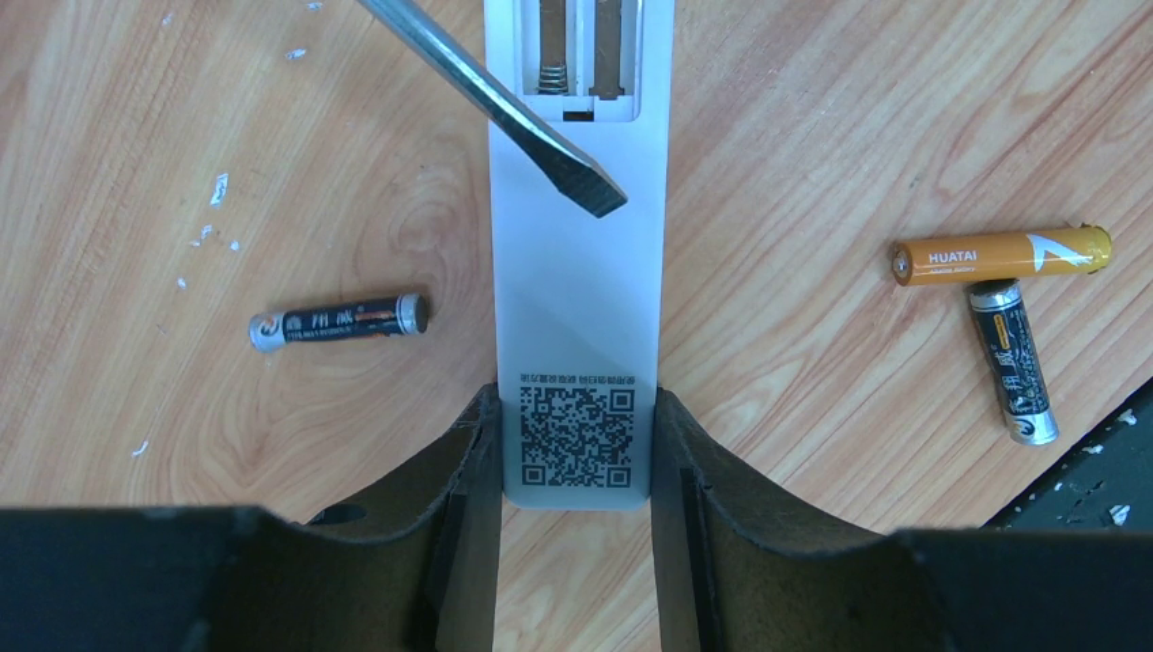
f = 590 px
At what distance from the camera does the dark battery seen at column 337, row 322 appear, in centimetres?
14.3 centimetres
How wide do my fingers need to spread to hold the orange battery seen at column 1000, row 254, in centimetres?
1.0 centimetres
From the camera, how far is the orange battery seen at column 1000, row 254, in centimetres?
12.8 centimetres
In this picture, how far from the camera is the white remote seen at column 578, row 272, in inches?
4.7 inches
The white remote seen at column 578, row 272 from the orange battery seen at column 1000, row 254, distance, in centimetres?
9.3 centimetres
